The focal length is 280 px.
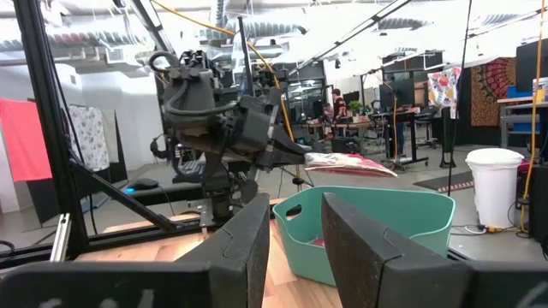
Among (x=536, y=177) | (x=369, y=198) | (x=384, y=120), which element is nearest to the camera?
(x=369, y=198)

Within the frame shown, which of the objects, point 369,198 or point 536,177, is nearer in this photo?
point 369,198

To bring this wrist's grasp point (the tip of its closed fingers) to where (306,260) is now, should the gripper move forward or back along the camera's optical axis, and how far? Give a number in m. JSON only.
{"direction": "forward", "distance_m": 0.342}

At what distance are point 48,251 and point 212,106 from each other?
0.594 meters

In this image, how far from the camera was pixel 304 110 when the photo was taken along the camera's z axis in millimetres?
5084

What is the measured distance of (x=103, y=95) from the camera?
473.4 centimetres

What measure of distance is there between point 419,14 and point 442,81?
4.958ft

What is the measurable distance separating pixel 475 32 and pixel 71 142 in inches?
235.58

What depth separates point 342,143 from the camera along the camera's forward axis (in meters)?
4.512

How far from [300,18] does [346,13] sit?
2.548 ft

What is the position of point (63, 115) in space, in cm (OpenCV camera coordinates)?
(-48.8, -9.5, 64.4)

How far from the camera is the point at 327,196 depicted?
10.2 centimetres

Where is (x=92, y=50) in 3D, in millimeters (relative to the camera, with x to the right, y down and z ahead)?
(-2823, -1663, 4317)

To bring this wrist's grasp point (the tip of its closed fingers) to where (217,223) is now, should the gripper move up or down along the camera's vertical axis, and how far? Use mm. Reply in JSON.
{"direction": "down", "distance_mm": 156}

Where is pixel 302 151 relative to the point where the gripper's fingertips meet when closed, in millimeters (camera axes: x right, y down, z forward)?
(38, -25, 318)

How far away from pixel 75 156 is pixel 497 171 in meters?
2.564

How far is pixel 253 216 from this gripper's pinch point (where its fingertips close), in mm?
31

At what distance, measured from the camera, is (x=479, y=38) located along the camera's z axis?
4703mm

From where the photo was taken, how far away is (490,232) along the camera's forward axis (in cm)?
212.6

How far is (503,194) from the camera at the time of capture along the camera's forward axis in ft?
6.812

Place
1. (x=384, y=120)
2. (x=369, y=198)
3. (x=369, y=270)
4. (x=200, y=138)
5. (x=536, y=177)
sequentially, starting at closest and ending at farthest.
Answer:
(x=369, y=270)
(x=200, y=138)
(x=369, y=198)
(x=536, y=177)
(x=384, y=120)

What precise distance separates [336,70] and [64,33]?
4.346 meters

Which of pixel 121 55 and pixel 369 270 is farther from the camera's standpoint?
pixel 121 55

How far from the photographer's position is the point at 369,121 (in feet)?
13.069

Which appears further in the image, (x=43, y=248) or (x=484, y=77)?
(x=484, y=77)

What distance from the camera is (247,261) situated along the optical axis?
0.197 feet

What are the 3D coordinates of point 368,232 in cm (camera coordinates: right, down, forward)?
(2.5, 2.0, 7.1)
